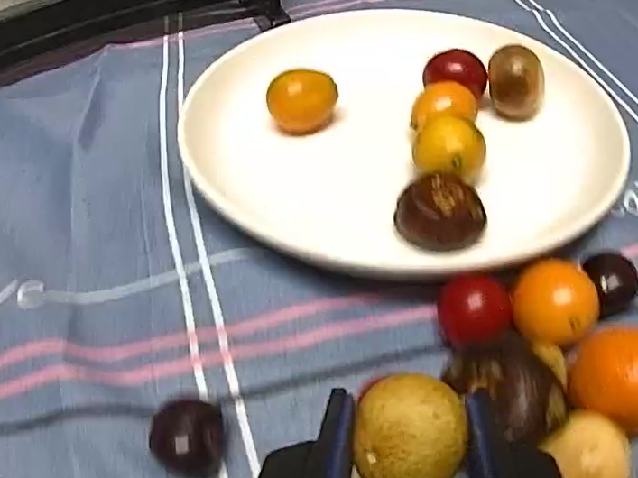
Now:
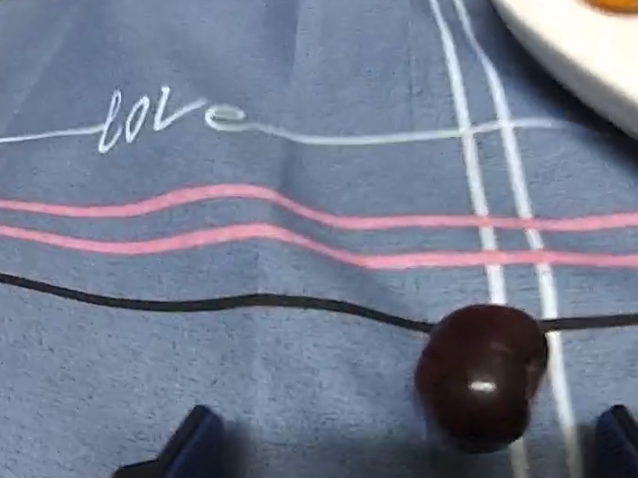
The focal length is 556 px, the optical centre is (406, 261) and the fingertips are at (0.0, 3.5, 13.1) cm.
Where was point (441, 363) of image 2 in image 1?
[160, 437]
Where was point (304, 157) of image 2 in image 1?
[82, 311]
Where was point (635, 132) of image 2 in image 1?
[286, 251]
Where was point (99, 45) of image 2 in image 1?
out of view
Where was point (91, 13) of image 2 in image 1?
out of view
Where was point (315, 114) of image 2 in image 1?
[88, 275]
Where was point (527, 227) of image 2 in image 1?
[219, 333]
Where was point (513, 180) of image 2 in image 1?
[211, 301]
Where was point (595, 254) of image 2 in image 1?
[263, 344]
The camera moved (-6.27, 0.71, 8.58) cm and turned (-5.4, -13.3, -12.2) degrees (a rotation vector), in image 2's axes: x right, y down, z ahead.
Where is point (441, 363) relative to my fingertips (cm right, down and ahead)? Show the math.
Same point in image 1: (160, 437)
Lens distortion: too large to triangulate
Estimated depth ≈ 11.4 cm
Right of the camera = (x − centre x) × depth ÷ focal length = (441 − 406) × 11.4 ÷ 556 = 0.7 cm
Down from the camera = (y − centre y) × depth ÷ focal length = (363 − 261) × 11.4 ÷ 556 = 2.1 cm
Offset = (right, down, depth) − fingertips = (0.7, 2.1, 11.4) − (0.0, 3.5, 13.1) = (0.7, -1.4, -1.7) cm
Would the fingertips close on that exact spot? maybe
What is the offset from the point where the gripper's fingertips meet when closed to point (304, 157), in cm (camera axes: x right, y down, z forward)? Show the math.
Same point in image 1: (82, 311)
Lens distortion: too large to triangulate
Estimated depth ≈ 17.3 cm
Right of the camera = (x − centre x) × depth ÷ focal length = (304 − 406) × 17.3 ÷ 556 = -3.2 cm
Down from the camera = (y − centre y) × depth ÷ focal length = (157 − 261) × 17.3 ÷ 556 = -3.2 cm
Offset = (right, down, depth) − fingertips = (-3.2, -3.2, 17.3) − (0.0, 3.5, 13.1) = (-3.2, -6.7, 4.2) cm
Would the fingertips close on that exact spot? no
